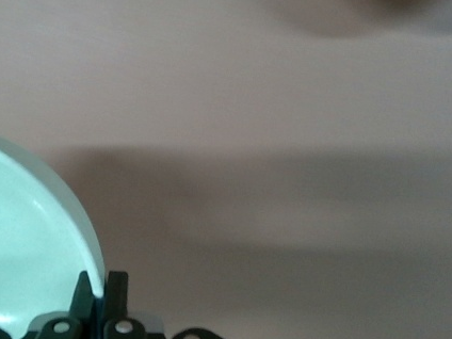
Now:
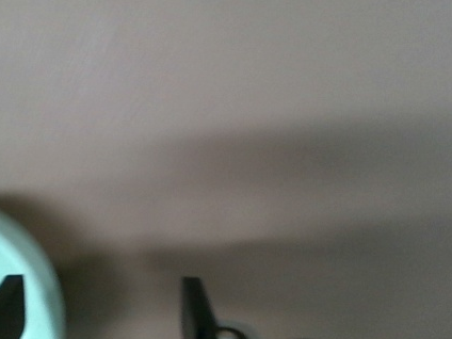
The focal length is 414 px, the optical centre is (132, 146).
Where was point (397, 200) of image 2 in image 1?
[57, 141]
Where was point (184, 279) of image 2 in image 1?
on the gripper
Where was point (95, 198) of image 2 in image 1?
out of view
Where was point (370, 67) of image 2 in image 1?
[44, 38]
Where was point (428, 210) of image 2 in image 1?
[77, 150]
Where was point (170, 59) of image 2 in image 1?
out of view
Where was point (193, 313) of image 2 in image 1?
on the gripper
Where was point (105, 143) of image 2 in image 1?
out of view
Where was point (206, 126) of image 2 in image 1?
out of view
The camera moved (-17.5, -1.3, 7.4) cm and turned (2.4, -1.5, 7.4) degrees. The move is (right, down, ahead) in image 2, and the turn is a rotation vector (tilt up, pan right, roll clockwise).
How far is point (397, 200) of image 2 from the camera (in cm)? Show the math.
Same point in image 1: (57, 141)
Lens distortion: small
With the camera's turn undone = (57, 141) rotated by (-2.4, 1.5, -7.4) degrees = (69, 167)
Shift in x = 69 - 397 = -328 px
Pixels from centre = 69 - 132 = -63 px
Depth = (focal length * move right - pixels from centre * move ahead) / shift = (414 * (-17.5) - (-63) * 7.4) / (-328) = (-7245 - (-466.2)) / (-328) = -6778.8 / (-328) = 20.7 cm
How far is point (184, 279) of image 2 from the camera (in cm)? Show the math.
Same point in image 1: it moves with the camera, so can't triangulate
Depth ~ 15.1 cm
